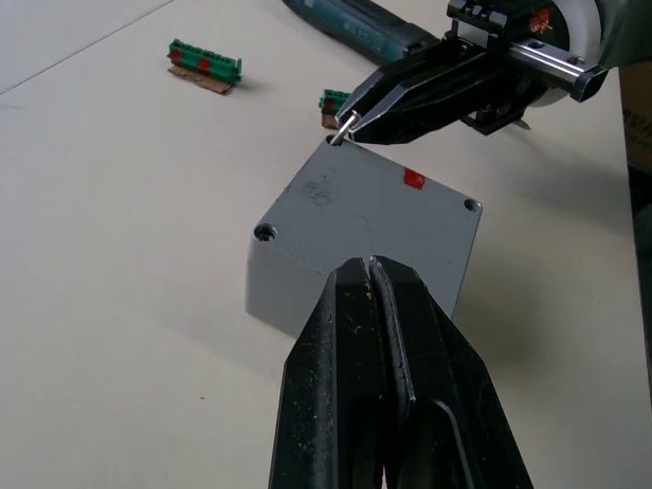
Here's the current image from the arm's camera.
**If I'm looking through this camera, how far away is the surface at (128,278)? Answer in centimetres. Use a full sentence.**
The distance between the lens and the surface at (128,278) is 18.9cm.

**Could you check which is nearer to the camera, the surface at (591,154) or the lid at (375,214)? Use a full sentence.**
In the depth comparison of the surface at (591,154) and the lid at (375,214), the closer one is the lid at (375,214).

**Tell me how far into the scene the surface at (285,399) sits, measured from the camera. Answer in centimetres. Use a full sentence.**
The surface at (285,399) lies at roughly 6.1cm from the camera.

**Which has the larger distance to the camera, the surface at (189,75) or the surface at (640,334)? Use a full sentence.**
Comparing how far the surface at (189,75) and the surface at (640,334) are from the camera, the farther is the surface at (189,75).

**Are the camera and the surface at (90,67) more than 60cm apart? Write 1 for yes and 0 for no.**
0

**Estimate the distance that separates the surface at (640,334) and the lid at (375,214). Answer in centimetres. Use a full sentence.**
The lid at (375,214) lies at a distance from the surface at (640,334) of about 18.6cm.

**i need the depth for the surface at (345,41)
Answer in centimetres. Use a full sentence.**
Relative to the camera, the surface at (345,41) sits at a depth of 33.4cm.

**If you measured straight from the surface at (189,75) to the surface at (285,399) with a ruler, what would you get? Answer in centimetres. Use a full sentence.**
The estimated distance from the surface at (285,399) to the surface at (189,75) is 27.1cm.

